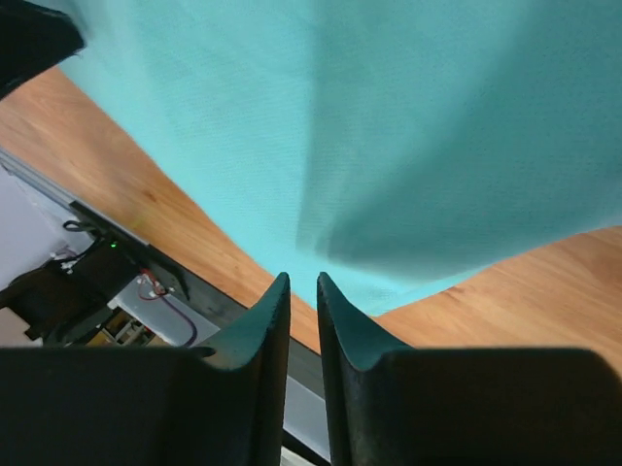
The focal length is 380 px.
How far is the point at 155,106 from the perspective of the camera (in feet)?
0.496

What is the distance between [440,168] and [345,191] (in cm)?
3.6

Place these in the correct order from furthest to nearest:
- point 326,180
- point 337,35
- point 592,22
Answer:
point 326,180, point 337,35, point 592,22

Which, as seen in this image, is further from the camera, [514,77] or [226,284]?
[226,284]

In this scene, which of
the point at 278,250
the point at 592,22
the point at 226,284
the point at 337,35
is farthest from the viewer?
the point at 226,284

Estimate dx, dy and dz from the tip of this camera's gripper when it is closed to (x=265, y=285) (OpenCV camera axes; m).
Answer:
(-0.034, 0.027, 0.179)

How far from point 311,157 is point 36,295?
408 mm

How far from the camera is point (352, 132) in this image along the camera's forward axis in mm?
115

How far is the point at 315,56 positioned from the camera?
10.5cm

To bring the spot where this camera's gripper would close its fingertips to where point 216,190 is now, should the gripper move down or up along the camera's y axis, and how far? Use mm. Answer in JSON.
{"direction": "up", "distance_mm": 39}

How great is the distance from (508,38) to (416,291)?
0.334ft

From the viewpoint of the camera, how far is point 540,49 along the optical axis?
0.078m

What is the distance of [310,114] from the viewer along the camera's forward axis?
118mm

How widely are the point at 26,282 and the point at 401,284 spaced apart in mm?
425

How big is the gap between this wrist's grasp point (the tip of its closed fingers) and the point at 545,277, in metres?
0.098

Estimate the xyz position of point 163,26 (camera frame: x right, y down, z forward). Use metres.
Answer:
(-0.048, -0.069, 0.126)

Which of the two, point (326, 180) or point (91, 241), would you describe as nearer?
point (326, 180)

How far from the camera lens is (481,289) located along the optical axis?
0.583ft

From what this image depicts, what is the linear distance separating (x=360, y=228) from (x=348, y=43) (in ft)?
0.216

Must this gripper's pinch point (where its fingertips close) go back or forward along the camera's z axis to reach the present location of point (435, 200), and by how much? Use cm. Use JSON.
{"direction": "back", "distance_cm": 3.3}

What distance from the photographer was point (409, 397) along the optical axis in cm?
3.6

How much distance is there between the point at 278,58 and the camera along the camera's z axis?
0.363 ft

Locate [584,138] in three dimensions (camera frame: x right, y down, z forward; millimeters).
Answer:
(62, -21, 83)

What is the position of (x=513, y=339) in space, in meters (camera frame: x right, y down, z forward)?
(0.105, 0.055, 0.189)

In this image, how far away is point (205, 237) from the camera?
331 mm

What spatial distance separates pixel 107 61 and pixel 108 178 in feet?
0.808

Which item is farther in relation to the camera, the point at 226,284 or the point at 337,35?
the point at 226,284
